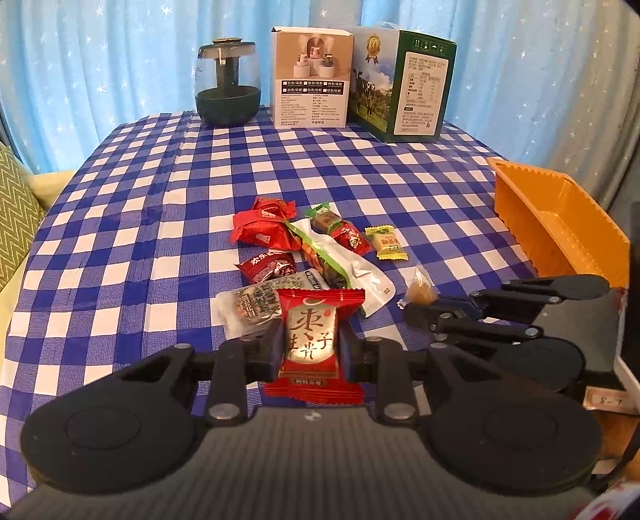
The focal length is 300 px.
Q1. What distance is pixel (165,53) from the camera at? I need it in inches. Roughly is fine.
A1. approx. 24 in

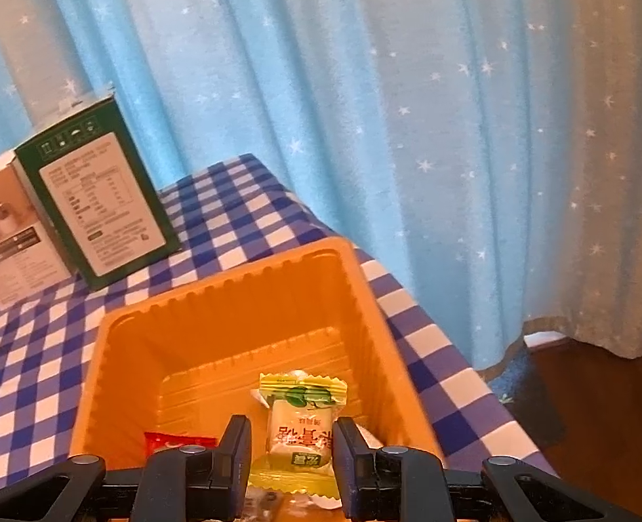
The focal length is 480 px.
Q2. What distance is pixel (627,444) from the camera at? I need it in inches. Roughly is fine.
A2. approx. 38 in

